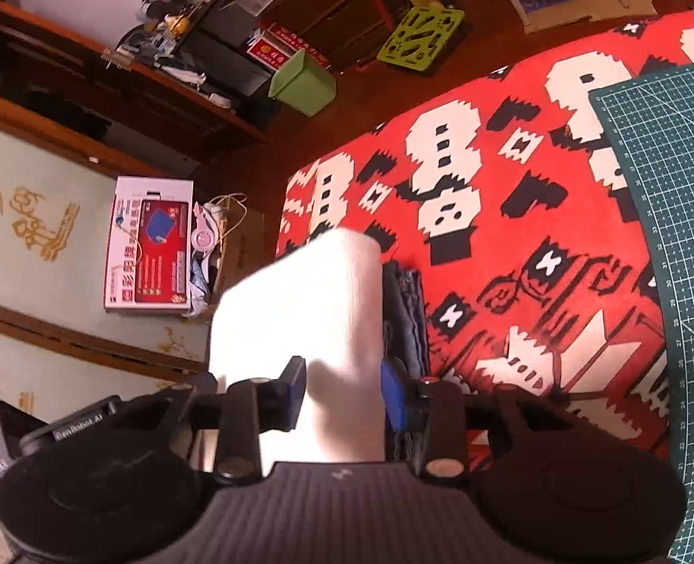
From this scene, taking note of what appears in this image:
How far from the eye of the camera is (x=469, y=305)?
0.696 ft

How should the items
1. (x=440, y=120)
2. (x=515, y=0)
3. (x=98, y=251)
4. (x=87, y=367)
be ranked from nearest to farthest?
(x=440, y=120), (x=515, y=0), (x=87, y=367), (x=98, y=251)

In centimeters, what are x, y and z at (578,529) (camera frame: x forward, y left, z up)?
(3.4, -3.5, -3.7)

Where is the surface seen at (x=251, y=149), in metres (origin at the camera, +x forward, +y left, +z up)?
(1.882, 0.543, 0.758)

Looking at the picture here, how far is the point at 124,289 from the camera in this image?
1100 mm

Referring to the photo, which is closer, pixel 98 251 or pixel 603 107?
pixel 603 107

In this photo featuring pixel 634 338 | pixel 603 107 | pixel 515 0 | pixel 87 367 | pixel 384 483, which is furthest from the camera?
pixel 87 367

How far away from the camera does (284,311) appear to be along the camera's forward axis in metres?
0.170

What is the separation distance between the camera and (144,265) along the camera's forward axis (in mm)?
1153

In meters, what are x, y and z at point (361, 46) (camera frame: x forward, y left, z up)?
(1.283, -0.066, 1.013)

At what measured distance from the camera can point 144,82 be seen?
1.426m

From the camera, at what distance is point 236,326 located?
7.59 inches

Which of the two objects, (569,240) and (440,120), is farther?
(440,120)

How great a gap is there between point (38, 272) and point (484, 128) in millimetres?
1422

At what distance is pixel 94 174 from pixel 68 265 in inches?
16.10

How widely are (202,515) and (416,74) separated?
1.307 m

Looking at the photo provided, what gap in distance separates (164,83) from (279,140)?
0.675m

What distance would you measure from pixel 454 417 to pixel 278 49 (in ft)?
6.036

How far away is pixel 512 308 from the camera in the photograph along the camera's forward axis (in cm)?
19.2

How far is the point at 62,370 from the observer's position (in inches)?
36.55

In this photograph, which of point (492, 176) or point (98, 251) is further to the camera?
point (98, 251)

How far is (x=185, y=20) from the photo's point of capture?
1.211 meters

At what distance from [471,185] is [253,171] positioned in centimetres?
169.6
